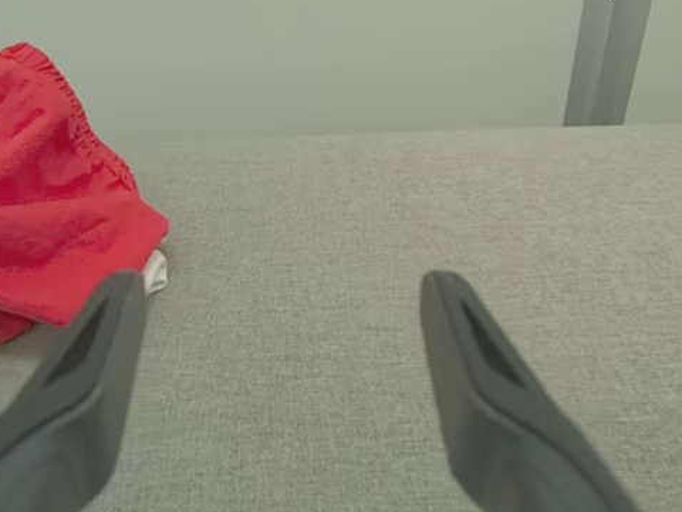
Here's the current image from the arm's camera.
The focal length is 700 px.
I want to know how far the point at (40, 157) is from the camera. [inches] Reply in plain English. The range from the camera to the point at (40, 157) is 12.5 inches.
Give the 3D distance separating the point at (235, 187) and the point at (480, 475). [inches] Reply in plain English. The segment joining the point at (235, 187) and the point at (480, 475) has a length of 14.4 inches.
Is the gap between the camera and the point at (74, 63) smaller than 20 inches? no
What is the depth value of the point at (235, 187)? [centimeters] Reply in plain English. The camera is separated from the point at (235, 187) by 43.3 centimeters.
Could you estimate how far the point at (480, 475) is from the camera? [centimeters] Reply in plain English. The point at (480, 475) sits 8.4 centimeters from the camera.
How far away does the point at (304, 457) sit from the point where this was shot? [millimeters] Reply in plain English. The point at (304, 457) sits 252 millimeters from the camera.
